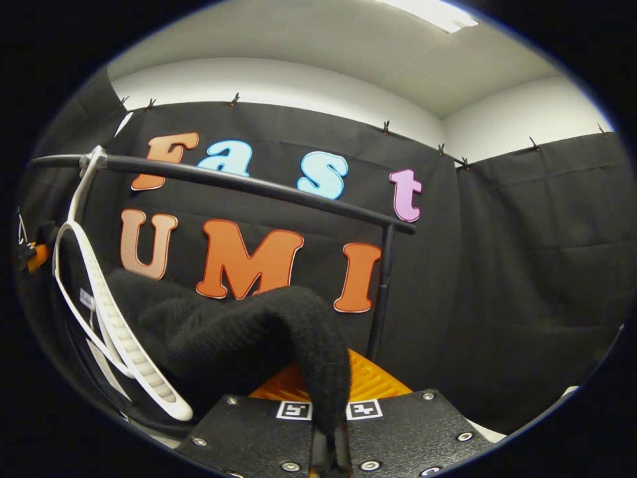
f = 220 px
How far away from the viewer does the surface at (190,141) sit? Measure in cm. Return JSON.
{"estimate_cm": 73.5}

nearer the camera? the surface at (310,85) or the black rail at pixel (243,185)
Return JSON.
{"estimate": "black rail at pixel (243,185)"}

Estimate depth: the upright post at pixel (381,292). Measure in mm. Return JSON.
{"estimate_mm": 282}

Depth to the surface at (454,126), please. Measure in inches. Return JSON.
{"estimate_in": 55.7}

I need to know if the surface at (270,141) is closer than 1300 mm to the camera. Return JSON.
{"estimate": true}

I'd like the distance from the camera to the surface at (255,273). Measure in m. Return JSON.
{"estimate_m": 0.767}

